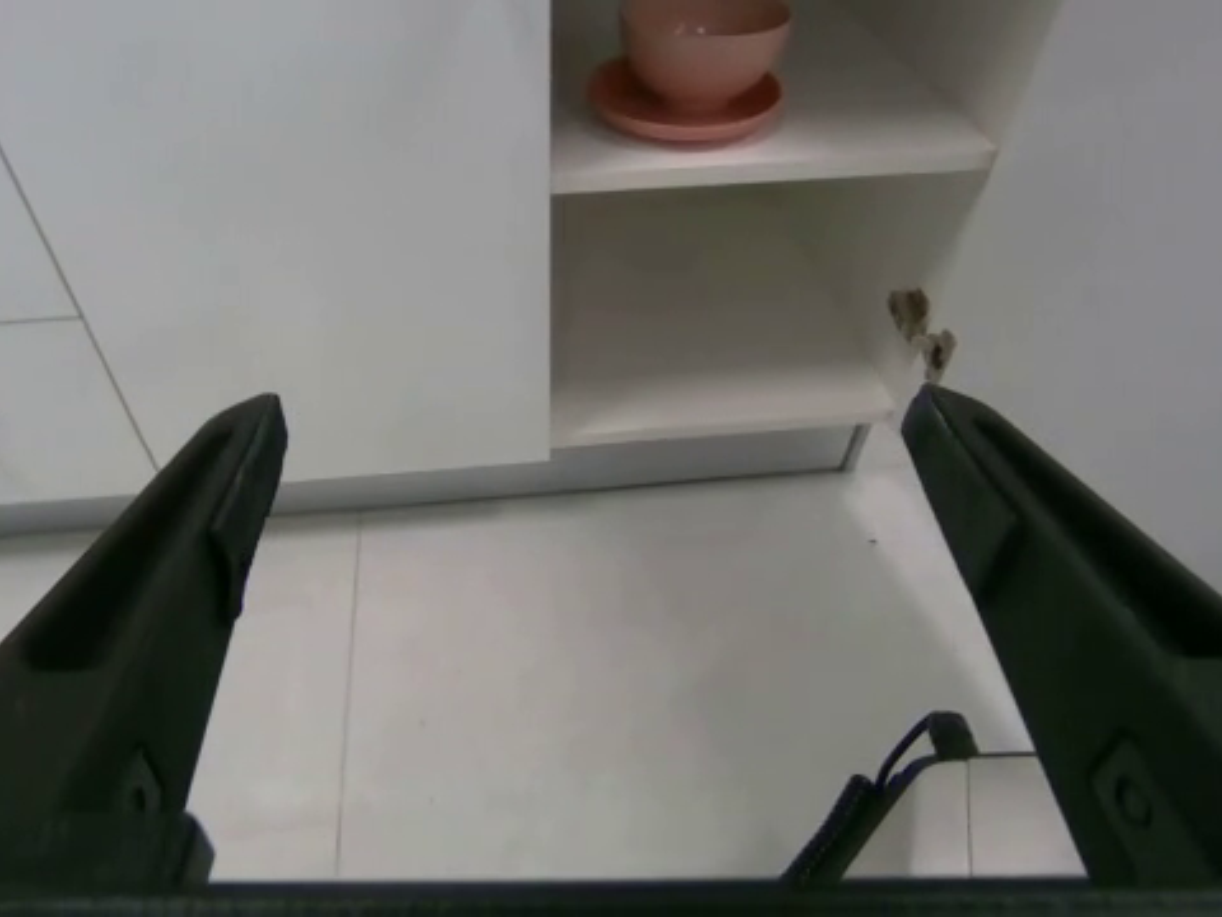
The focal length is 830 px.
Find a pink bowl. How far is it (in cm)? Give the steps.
Position in the image: (701, 42)
Edge pixels: (630, 57), (777, 57)
Apparent size = 777 - 630 = 147 px
Real size ≈ 12.1 cm
Depth = focal length * real size / apparent size = 830 * 12.1 / 147 = 68.3 cm
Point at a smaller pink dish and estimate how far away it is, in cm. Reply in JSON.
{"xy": [632, 110], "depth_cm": 69.4}
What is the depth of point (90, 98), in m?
0.56
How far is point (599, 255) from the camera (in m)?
1.02
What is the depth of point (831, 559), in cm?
88.3
